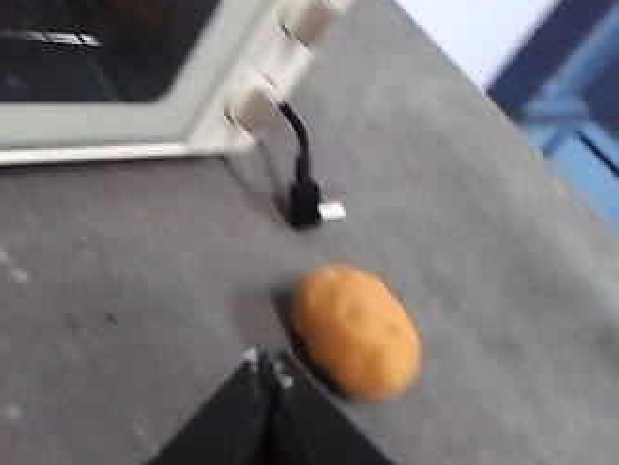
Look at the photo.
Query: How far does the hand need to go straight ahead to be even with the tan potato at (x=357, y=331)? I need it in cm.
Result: about 34.6 centimeters
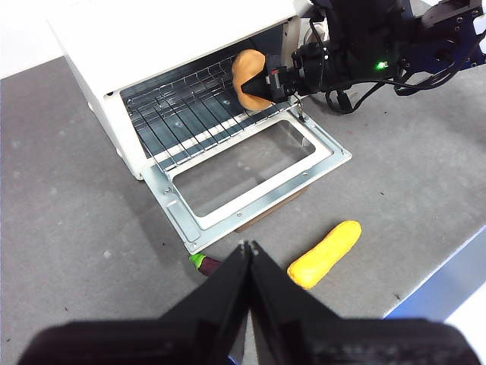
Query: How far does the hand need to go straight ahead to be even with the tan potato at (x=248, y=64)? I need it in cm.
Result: about 41.8 centimeters
